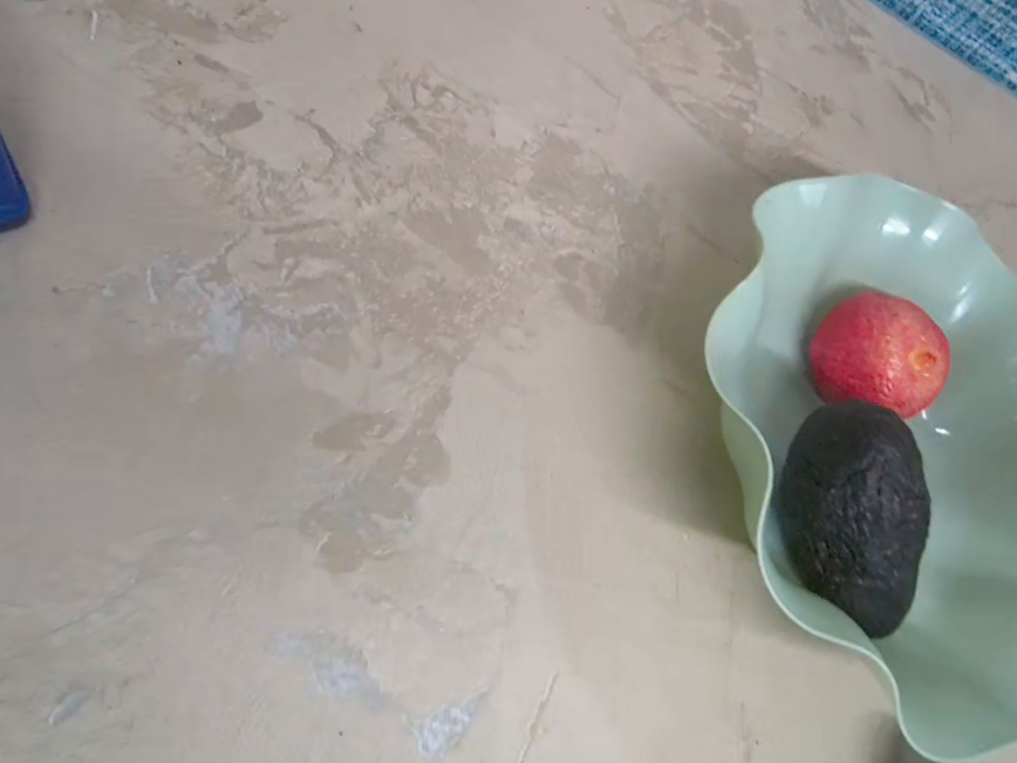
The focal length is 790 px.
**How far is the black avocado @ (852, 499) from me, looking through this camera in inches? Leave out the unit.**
11.7

